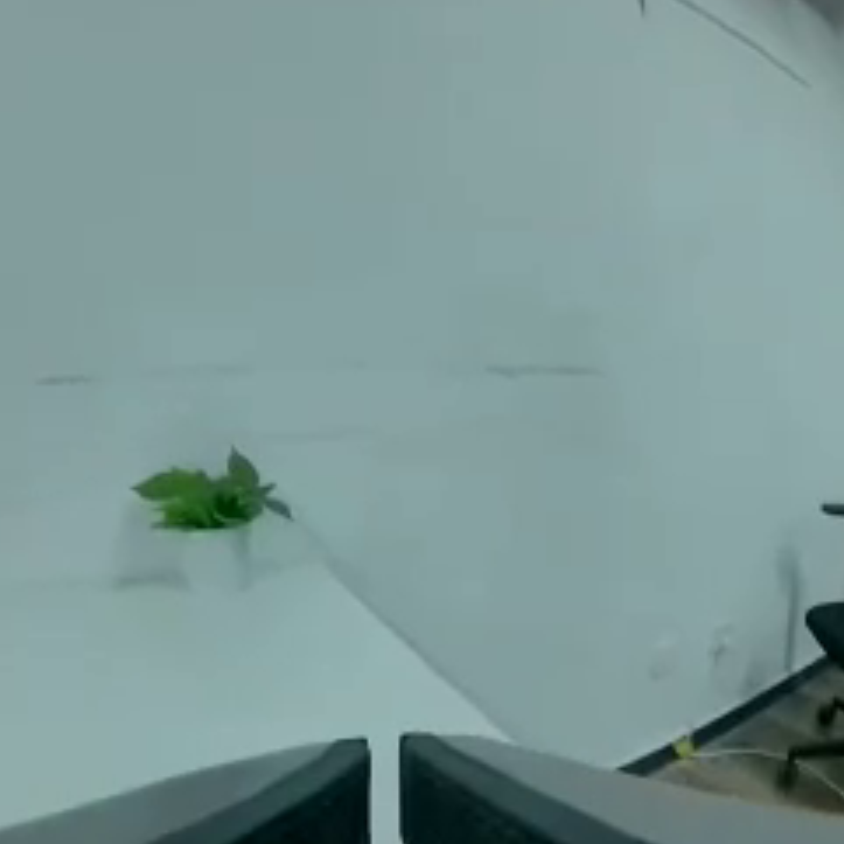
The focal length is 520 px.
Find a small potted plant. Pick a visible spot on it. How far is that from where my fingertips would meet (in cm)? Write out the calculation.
Where the fingertips would meet: pixel (403, 734), depth ≈ 11.0 cm
Small potted plant: pixel (204, 506), depth ≈ 67.6 cm
Ahead = object depth − fingertip depth = 67.6 − 11.0 = 56.6 cm
Right of the fingertips ≈ -22.2 cm
Down from the fingertips ≈ -3.5 cm
Total distance = √(ahead² + right² + down²) = √(56.6² + (-22.2)² + (-3.5)²) = 60.9 cm
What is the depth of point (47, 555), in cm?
71.8
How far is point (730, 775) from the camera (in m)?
1.233
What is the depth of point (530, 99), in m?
0.892
